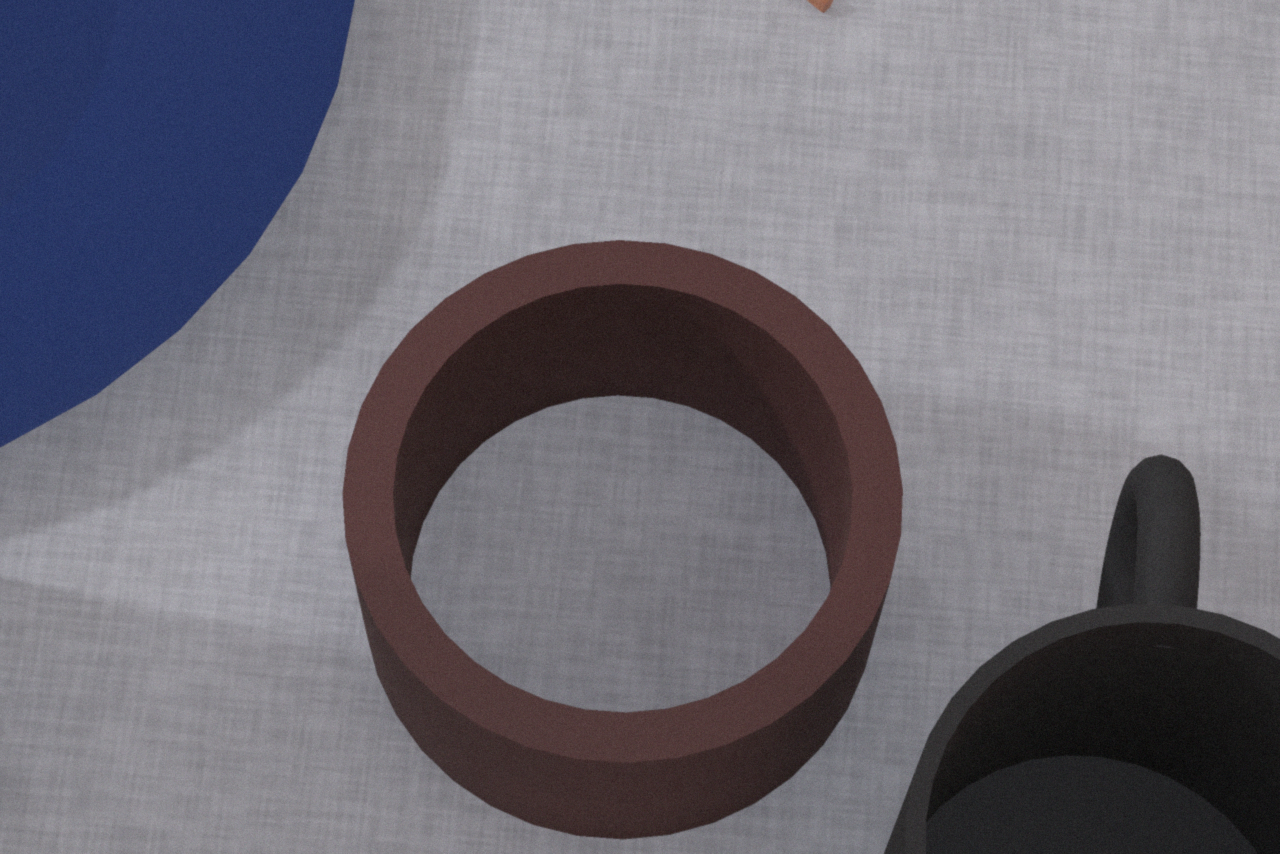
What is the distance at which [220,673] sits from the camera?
512 mm

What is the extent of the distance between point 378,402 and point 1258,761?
15.7 centimetres

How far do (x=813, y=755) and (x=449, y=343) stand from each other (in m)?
0.098

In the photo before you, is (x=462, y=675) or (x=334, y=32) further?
(x=334, y=32)

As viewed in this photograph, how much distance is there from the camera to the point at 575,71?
1.840 feet

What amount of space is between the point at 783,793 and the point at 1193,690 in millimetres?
80

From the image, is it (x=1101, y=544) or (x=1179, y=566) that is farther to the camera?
(x=1101, y=544)

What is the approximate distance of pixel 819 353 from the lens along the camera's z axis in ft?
1.593

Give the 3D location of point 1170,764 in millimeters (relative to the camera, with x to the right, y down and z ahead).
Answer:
(92, 58, 497)

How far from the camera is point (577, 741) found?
1.504 ft

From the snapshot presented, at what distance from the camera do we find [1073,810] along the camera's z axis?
50.1 centimetres

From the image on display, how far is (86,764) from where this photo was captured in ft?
1.658

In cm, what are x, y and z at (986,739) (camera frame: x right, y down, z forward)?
(5.7, 5.2, 47.5)

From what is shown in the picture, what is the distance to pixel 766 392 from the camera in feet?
1.666

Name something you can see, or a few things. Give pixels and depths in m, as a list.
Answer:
- mug [1114,715]: 0.482 m

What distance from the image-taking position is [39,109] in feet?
1.807

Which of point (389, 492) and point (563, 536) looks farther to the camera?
point (563, 536)

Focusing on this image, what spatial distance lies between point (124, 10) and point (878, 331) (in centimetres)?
15.9
